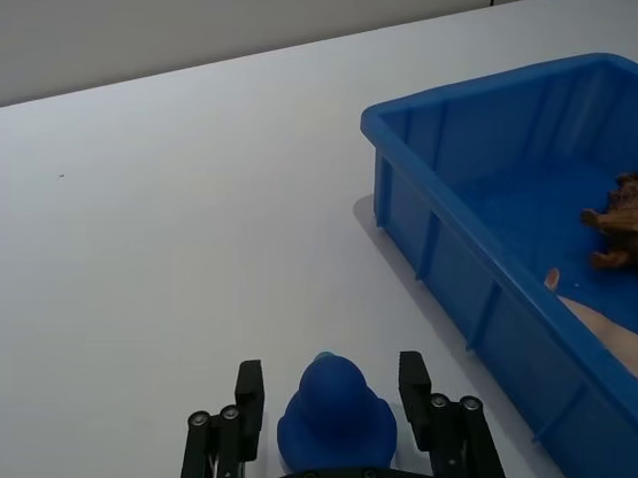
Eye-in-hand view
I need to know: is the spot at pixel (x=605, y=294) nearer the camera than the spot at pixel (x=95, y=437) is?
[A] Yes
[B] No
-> B
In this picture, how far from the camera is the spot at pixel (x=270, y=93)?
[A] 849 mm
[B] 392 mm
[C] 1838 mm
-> B
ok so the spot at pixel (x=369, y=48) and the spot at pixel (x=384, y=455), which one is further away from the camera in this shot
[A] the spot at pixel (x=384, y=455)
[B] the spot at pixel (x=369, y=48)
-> B
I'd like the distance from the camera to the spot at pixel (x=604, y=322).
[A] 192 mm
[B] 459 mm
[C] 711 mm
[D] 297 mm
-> A
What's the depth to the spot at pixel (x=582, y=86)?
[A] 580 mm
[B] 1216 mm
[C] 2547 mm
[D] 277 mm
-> D
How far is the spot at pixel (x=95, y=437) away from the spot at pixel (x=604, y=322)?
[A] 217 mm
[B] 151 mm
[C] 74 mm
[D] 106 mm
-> A
